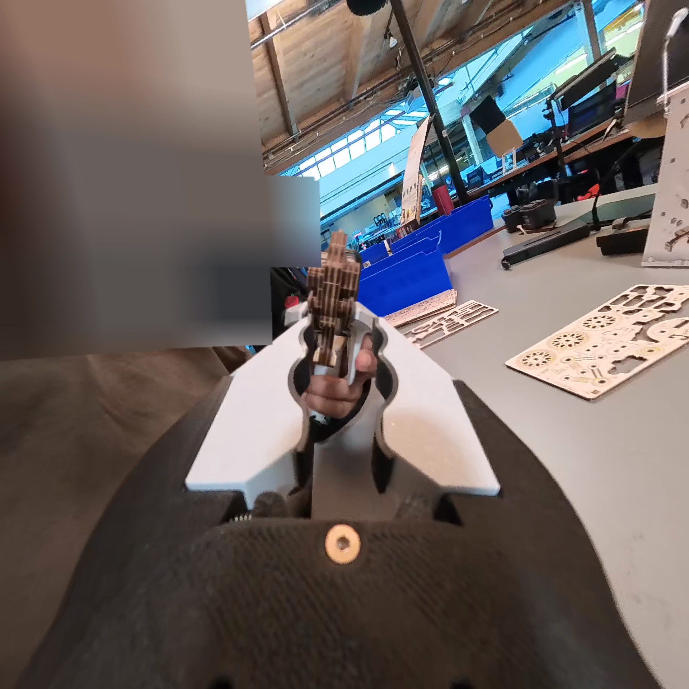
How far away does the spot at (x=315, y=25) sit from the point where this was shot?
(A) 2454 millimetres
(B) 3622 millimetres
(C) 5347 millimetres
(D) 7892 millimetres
B
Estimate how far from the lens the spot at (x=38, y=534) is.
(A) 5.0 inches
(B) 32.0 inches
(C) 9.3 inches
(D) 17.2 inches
A
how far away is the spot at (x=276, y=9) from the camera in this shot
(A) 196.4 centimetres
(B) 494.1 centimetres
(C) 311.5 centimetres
C
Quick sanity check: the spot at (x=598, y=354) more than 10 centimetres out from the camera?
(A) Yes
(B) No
A
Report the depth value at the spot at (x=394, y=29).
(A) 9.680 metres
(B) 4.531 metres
B
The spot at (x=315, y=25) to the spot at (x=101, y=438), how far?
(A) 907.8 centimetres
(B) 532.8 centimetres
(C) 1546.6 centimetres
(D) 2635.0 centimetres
B
